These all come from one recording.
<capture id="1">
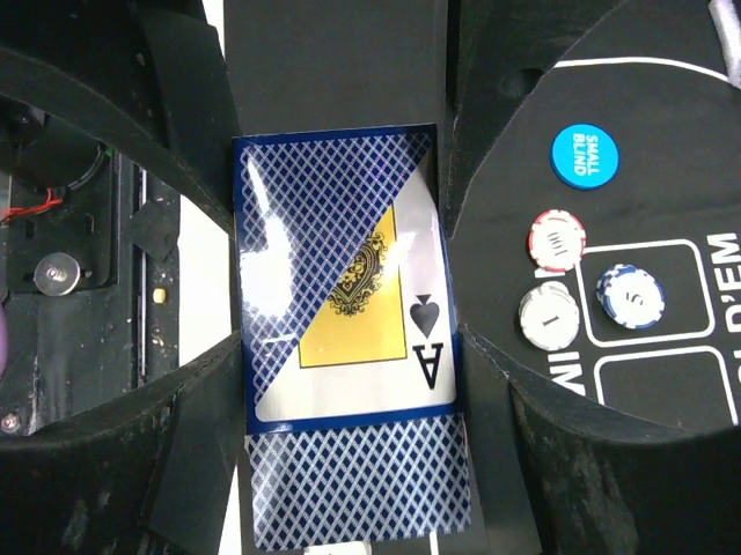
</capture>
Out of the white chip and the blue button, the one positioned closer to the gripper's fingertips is the white chip.
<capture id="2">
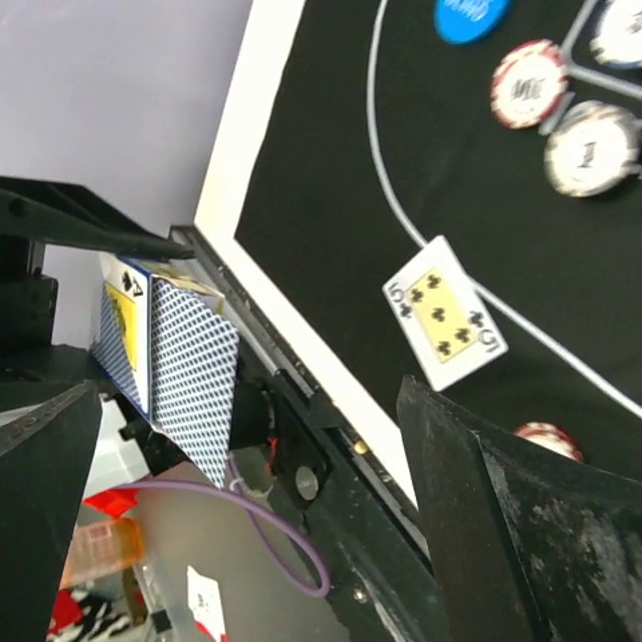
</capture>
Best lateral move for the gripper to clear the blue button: left.
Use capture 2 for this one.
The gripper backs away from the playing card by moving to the left.
